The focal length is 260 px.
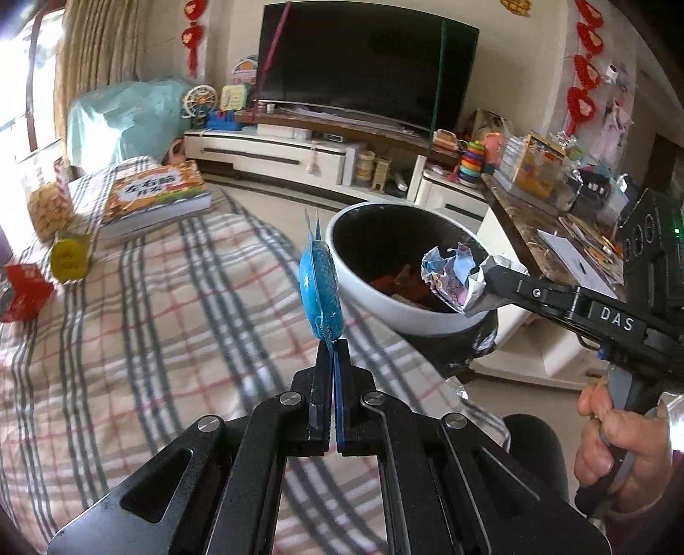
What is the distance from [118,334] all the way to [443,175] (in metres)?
1.385

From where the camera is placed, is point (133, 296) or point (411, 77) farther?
point (411, 77)

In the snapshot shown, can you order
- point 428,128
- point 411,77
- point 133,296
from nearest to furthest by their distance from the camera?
point 133,296, point 411,77, point 428,128

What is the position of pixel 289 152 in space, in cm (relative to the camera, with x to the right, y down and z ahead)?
(-21.7, -70.8, 132.2)

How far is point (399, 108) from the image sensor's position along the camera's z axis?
1.135 meters

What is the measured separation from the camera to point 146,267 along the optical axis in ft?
0.722

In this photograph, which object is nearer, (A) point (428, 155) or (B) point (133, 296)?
(B) point (133, 296)

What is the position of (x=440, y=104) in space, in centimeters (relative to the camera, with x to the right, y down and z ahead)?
(57.2, -90.3, 103.9)

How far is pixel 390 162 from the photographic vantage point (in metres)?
1.264

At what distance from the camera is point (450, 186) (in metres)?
1.148

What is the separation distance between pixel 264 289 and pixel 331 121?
1324 millimetres

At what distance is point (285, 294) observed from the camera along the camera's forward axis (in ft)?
0.721

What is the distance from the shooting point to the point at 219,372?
6.68 inches

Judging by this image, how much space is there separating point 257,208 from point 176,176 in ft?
3.335

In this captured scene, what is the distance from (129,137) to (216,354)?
5.605 ft

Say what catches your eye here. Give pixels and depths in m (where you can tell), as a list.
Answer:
- bin (385, 307): 0.211 m
- blue plastic blister pack (319, 290): 0.105 m
- cluttered counter (556, 238)
- plaid cloth (171, 342): 0.178 m
- red wrapper (24, 292)
- snack jar (45, 204)

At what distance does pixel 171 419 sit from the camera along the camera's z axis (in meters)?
0.134

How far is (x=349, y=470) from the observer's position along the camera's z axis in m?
0.132
